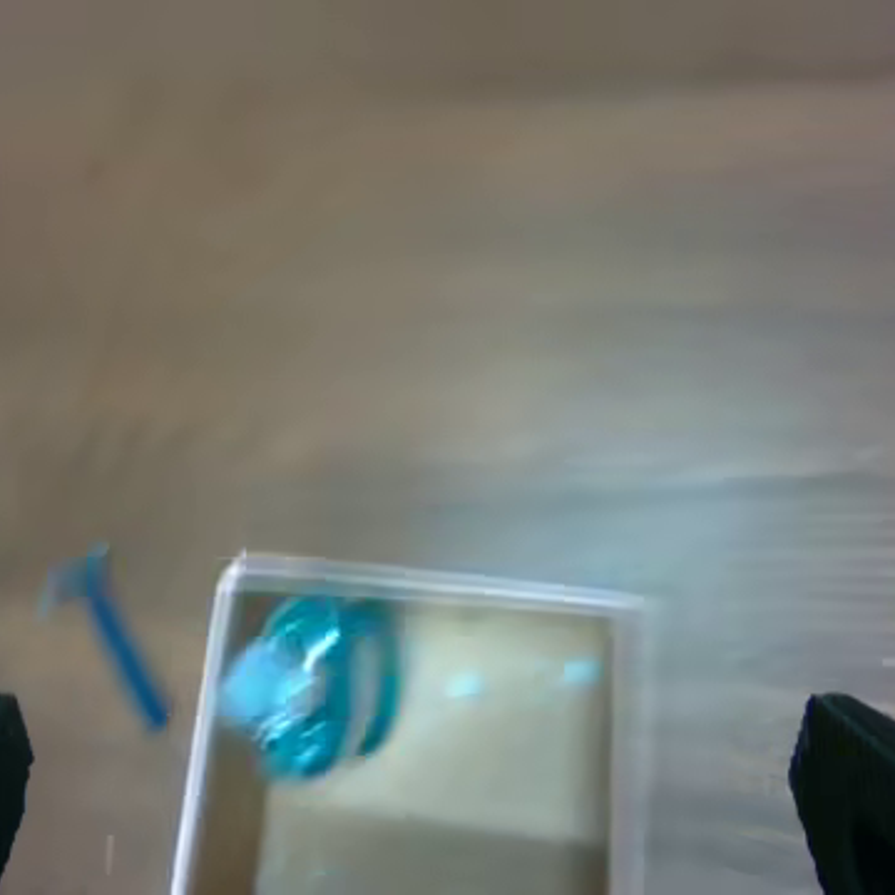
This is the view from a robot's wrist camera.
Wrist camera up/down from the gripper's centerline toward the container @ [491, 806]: down
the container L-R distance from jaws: 0.047 m right
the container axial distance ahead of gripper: 0.233 m
